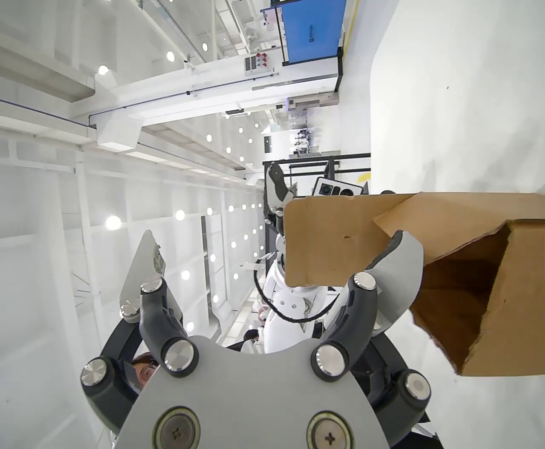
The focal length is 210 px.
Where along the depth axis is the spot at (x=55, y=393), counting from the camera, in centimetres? 281.7 centimetres
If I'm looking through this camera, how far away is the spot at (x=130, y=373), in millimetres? 69 millimetres
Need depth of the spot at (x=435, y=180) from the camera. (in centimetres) 23.4 centimetres
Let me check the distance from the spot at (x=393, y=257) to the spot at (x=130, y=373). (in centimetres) 10.9 centimetres
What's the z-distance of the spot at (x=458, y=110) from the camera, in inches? 7.3 inches
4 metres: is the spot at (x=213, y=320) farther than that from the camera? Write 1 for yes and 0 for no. 1
